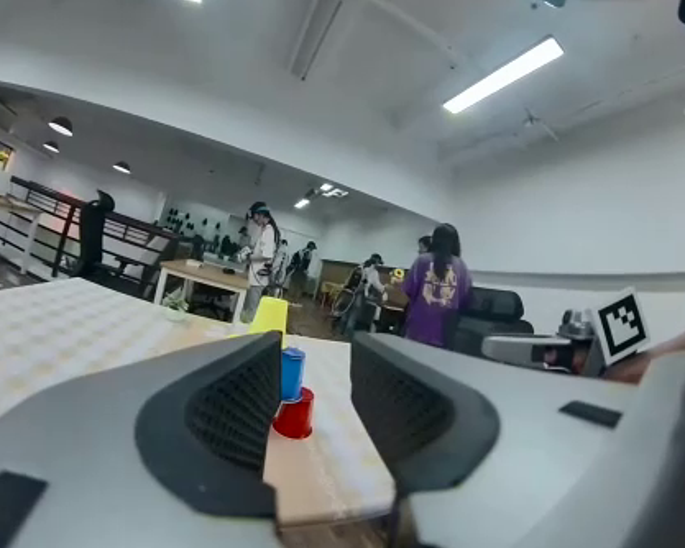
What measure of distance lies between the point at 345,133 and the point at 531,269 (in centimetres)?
285.7

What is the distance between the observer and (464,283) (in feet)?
4.696

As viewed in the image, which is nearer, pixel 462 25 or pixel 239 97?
pixel 462 25

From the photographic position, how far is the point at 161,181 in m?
4.044

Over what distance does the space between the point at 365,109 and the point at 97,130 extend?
5971 mm

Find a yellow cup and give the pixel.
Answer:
(271, 314)

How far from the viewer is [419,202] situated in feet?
11.334

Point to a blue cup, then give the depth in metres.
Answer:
[289, 369], 0.404 metres

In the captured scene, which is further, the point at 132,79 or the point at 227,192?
the point at 227,192

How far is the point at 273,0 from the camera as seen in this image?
5.022 ft

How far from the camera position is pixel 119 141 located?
3.675 meters

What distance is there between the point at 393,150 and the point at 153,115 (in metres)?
3.184

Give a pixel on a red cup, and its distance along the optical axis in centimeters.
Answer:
(294,414), 41.6 centimeters

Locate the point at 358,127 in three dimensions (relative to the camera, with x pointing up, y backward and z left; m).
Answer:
(1.986, -2.997, -0.265)

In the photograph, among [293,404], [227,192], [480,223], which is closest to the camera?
[293,404]

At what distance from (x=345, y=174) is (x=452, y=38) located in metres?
1.964

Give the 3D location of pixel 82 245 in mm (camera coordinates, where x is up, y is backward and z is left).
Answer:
(101, -1300, 1940)

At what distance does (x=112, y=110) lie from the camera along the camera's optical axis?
5.672 feet

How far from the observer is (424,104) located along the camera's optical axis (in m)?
2.717

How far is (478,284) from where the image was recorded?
3.331 metres
